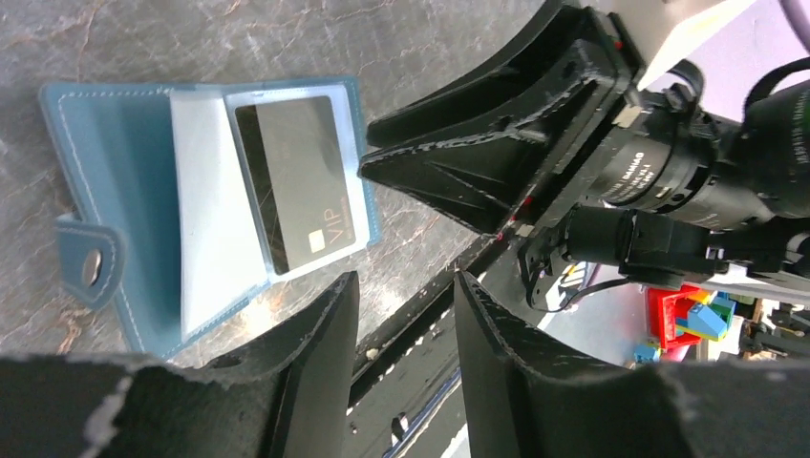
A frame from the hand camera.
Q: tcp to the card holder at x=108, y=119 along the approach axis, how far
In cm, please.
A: 5.3 cm
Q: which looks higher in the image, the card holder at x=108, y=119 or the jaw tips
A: the card holder at x=108, y=119
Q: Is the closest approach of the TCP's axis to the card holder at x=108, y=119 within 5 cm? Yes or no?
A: no
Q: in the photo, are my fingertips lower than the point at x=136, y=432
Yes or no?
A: no
